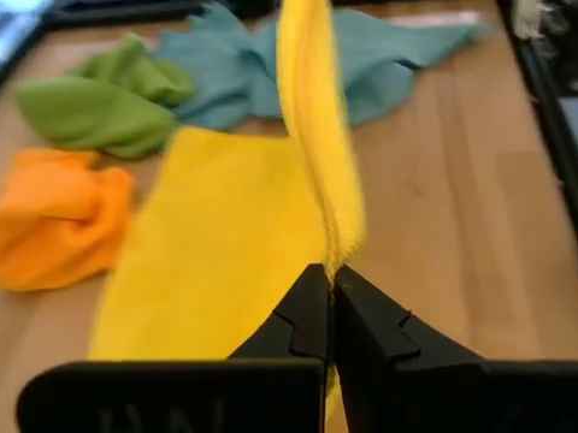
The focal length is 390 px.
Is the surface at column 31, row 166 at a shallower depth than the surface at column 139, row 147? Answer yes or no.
Yes.

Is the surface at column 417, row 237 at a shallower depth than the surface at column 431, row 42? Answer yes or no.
Yes.

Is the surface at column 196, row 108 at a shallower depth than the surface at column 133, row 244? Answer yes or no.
No.

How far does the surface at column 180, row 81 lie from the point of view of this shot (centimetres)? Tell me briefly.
Close to 48.2 centimeters.

